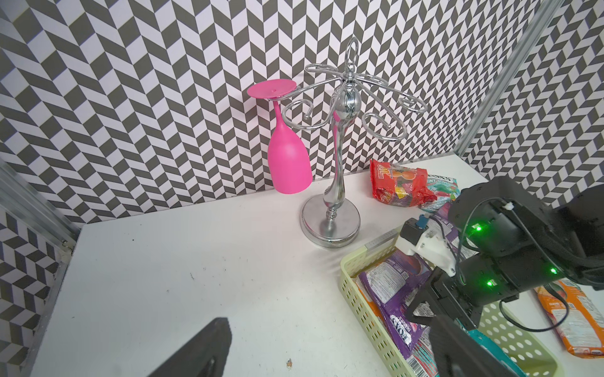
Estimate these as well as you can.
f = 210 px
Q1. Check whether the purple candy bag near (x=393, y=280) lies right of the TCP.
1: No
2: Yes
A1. 2

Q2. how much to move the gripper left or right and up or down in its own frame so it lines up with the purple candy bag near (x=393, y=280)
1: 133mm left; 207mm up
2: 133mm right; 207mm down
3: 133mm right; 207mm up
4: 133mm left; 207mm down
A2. 2

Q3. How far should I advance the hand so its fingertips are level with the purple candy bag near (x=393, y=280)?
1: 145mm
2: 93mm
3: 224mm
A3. 3

